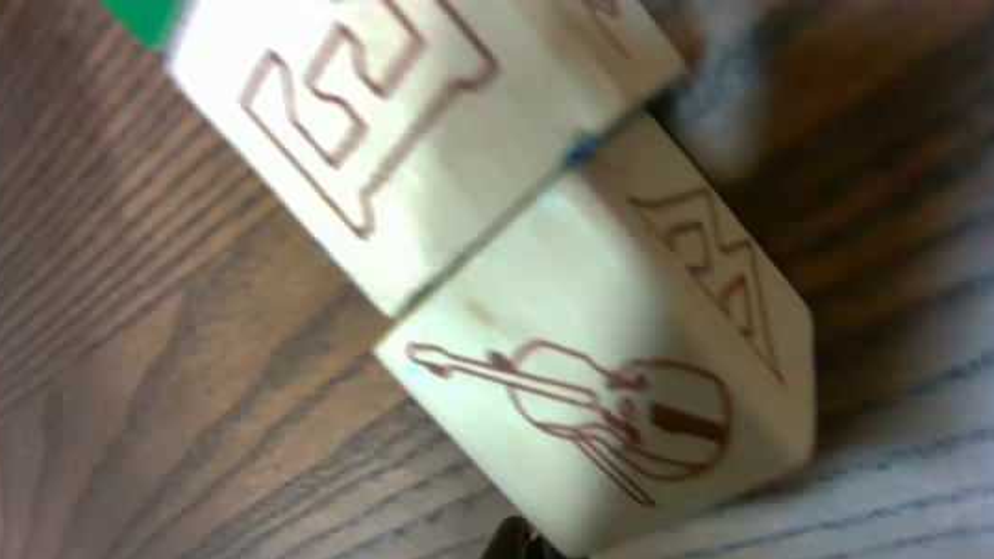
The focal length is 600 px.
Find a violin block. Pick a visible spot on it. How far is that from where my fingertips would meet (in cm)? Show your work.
Where the fingertips would meet: at (530, 551), depth ~ 9.5 cm
Violin block: at (600, 358), depth ~ 5.2 cm
Ahead = object depth - fingertip depth = 5.2 - 9.5 = -4.3 cm
Right of the fingertips ~ 0.6 cm
Down from the fingertips ~ -3.2 cm
Distance = sqrt(ahead**2 + right**2 + down**2) = sqrt((-4.3)**2 + 0.6**2 + (-3.2)**2) = 5.4 cm
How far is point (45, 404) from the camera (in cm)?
15.6
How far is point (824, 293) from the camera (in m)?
0.07
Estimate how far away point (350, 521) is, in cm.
12.9
